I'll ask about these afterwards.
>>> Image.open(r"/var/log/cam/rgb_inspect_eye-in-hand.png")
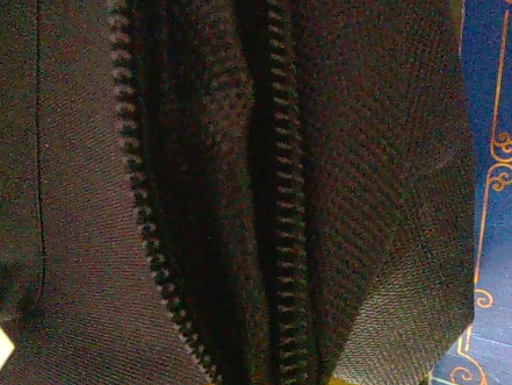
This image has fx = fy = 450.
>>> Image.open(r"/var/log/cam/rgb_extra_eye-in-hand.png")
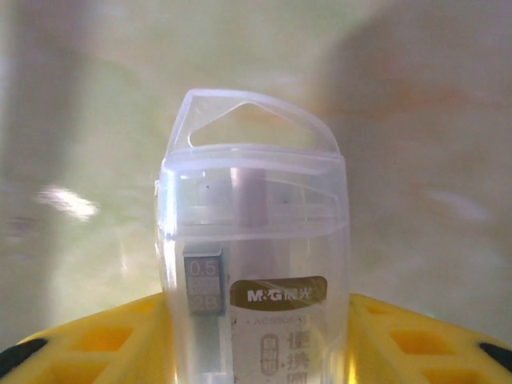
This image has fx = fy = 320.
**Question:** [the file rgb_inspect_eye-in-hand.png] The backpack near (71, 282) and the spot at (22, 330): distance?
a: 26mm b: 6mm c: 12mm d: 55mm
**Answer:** d

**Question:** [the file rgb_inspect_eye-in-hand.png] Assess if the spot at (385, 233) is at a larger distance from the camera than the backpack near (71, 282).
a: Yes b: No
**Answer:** b

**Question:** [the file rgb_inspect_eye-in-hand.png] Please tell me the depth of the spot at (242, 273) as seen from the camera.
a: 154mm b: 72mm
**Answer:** b

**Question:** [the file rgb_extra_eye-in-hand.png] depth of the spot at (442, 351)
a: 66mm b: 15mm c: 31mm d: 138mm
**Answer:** a

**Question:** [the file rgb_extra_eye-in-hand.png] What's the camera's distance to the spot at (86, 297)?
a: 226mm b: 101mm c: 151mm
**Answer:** b

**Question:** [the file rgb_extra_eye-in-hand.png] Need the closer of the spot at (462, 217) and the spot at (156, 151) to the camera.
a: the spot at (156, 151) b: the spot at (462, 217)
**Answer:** a

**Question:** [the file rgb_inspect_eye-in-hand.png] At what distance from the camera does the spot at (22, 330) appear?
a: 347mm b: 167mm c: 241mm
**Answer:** c

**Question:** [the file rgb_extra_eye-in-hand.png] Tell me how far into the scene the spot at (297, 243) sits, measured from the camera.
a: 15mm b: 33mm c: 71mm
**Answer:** c

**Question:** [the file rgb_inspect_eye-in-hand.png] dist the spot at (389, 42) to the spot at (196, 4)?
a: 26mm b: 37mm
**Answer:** b

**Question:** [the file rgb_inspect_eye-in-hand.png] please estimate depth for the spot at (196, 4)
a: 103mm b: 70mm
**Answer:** b

